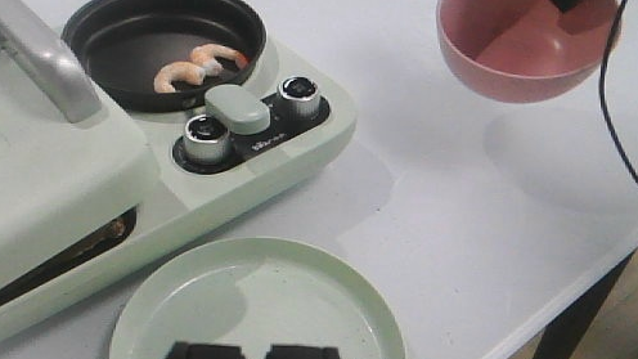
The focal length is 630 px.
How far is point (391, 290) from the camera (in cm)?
45.4
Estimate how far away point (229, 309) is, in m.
0.435
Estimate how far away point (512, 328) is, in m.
0.435
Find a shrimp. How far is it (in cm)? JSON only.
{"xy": [188, 72], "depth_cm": 51.3}
